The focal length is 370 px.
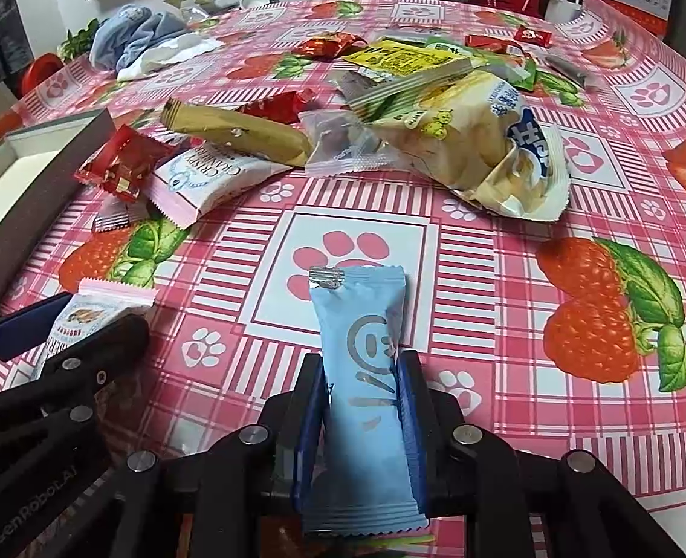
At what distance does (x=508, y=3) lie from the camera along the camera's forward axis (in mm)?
1052

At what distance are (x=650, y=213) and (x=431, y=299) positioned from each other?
0.509 feet

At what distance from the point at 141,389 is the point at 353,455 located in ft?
0.302

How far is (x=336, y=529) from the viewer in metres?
0.079

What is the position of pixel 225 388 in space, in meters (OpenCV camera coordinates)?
(-0.044, 0.040, 0.129)

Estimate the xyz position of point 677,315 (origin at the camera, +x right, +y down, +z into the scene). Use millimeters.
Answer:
(157, 19, 123)

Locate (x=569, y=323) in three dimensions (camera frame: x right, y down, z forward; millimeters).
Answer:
(92, 19, 131)

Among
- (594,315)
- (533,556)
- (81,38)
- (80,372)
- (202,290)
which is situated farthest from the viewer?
(81,38)

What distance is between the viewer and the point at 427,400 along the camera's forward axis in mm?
89

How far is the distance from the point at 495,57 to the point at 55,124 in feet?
1.401

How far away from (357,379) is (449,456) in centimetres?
4.2

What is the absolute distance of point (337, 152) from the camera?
0.187 m

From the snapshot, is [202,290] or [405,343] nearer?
[405,343]

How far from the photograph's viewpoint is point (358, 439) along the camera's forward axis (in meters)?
0.095

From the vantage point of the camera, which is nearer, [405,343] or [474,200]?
[405,343]

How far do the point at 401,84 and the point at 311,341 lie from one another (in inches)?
5.09

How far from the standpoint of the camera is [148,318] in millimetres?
150

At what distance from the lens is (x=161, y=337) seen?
0.144 meters

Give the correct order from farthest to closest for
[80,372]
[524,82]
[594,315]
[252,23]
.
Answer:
[252,23], [524,82], [594,315], [80,372]

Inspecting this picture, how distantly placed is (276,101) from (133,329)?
0.566 ft

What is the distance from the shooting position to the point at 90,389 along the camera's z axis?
9.4 cm

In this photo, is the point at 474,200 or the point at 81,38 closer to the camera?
the point at 474,200

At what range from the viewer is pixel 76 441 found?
0.068 m
